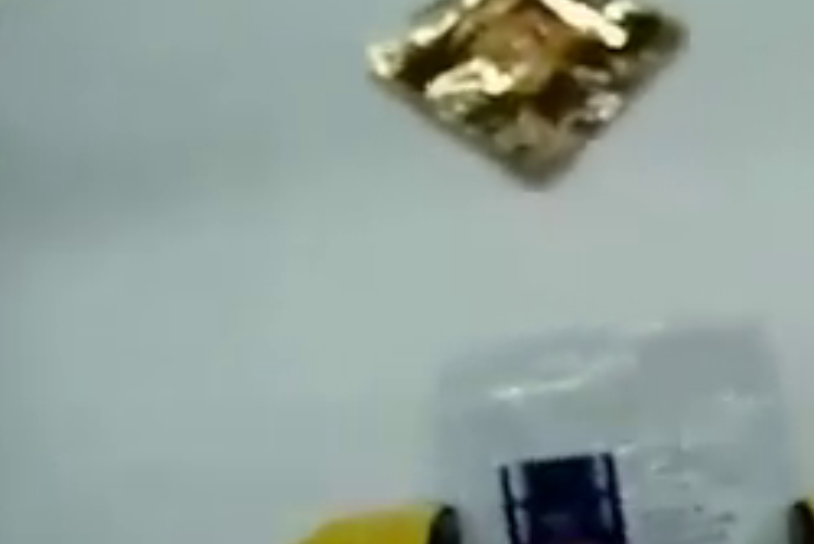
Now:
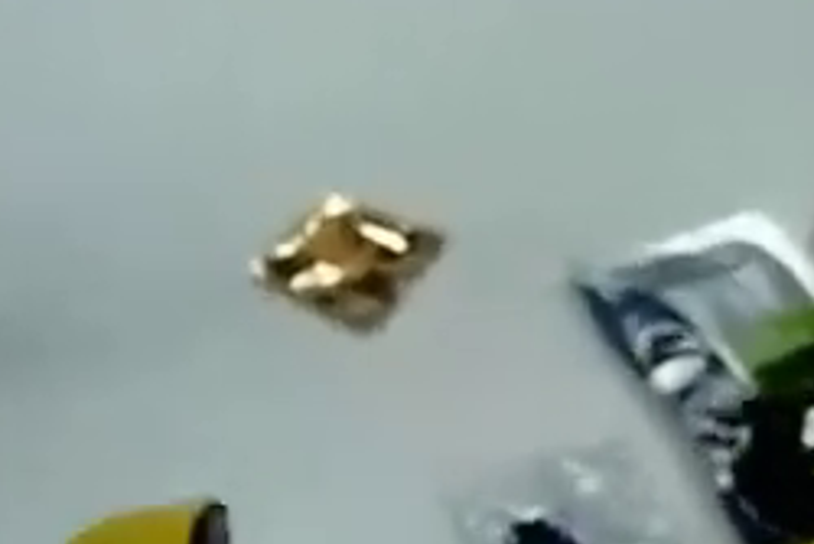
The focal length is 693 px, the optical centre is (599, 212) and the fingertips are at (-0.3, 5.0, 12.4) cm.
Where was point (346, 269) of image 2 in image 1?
[519, 70]
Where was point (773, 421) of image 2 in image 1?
out of view
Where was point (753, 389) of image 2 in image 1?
out of view
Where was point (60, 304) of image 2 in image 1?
[127, 120]
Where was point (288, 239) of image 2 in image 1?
[433, 17]
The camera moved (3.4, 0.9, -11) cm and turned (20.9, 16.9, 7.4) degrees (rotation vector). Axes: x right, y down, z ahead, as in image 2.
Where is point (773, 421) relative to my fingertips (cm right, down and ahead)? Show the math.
Same point in image 1: out of view, so can't triangulate
Depth by eye ≈ 24.5 cm
Right of the camera ≈ 6.5 cm
Down from the camera ≈ 7.8 cm
Offset = (right, down, depth) - fingertips = (6.5, 7.8, 24.5) - (-0.3, 5.0, 12.4) = (6.8, 2.8, 12.1) cm
Between the fingers? no
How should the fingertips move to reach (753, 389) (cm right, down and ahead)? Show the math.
Same point in image 1: out of view, so can't triangulate
Depth by eye ≈ 25.6 cm
Right of the camera ≈ 5.9 cm
Down from the camera ≈ 6.8 cm
Offset = (right, down, depth) - fingertips = (5.9, 6.8, 25.6) - (-0.3, 5.0, 12.4) = (6.2, 1.8, 13.2) cm
Between the fingers? no
